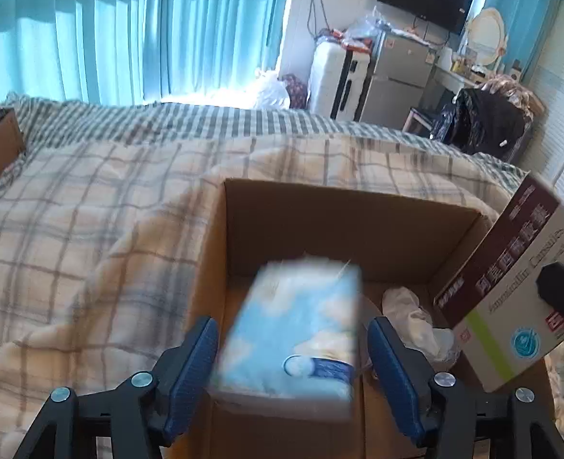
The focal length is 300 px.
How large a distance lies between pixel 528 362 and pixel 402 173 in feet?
1.041

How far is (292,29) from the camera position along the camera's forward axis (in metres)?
1.720

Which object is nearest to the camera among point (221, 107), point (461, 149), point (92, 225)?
point (92, 225)

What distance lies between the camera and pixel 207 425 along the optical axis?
17.3cm

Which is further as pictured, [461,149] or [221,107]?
[461,149]

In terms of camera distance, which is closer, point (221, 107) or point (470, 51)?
point (221, 107)

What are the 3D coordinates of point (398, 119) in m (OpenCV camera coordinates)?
(0.791, -0.764, 1.830)

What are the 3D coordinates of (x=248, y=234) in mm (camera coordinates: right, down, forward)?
(-25, 4, 227)

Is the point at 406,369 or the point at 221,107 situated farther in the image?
the point at 221,107

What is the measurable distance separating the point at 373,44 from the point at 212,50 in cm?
112.1

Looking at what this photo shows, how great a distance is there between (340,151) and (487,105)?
115.8 cm

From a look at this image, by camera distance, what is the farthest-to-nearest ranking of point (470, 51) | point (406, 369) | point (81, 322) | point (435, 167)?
point (470, 51), point (435, 167), point (81, 322), point (406, 369)

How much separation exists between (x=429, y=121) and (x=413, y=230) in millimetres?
1431

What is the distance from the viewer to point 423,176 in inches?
15.52

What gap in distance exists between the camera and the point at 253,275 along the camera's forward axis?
10.41 inches

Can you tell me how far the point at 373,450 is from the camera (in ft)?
0.563

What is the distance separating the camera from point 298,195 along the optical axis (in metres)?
0.203

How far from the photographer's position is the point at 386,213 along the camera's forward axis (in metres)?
0.212

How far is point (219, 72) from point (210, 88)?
14.7cm

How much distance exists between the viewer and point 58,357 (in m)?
0.182

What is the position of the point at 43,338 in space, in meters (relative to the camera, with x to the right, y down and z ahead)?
(-0.201, 0.087, 0.175)

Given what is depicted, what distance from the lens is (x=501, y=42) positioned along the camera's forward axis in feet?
5.027

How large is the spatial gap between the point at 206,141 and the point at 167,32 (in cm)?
191.8
